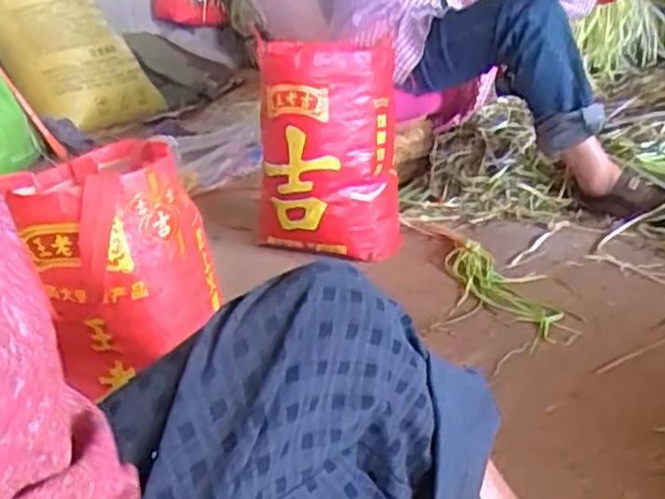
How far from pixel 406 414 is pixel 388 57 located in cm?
106.0

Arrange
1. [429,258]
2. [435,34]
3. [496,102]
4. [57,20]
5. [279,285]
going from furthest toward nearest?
1. [57,20]
2. [496,102]
3. [435,34]
4. [429,258]
5. [279,285]

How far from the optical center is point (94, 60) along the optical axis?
2388mm

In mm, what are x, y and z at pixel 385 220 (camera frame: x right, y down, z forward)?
(103, -55, 1426)

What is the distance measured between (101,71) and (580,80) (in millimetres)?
1568

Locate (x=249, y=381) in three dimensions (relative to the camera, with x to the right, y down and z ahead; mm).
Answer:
(-48, 75, 424)

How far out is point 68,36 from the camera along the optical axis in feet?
7.80

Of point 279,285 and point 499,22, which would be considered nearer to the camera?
point 279,285

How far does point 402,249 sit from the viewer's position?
56.56 inches

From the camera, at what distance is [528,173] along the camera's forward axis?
1.60 meters

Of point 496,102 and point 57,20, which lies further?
point 57,20

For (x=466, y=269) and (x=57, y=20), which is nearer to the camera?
(x=466, y=269)

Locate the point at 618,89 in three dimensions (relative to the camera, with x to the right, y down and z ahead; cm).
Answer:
(72.2, -40.4, 187.1)

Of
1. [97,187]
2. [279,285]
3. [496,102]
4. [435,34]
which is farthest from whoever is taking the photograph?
[496,102]

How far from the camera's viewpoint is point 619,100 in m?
1.82

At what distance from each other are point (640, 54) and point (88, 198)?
1.65 m

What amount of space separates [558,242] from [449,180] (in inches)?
12.47

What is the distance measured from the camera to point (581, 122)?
4.445ft

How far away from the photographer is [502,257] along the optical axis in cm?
137.4

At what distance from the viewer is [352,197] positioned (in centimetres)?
137.8

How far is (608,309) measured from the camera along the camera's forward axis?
3.859ft

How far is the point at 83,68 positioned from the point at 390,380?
85.51 inches

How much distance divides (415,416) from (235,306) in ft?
0.47
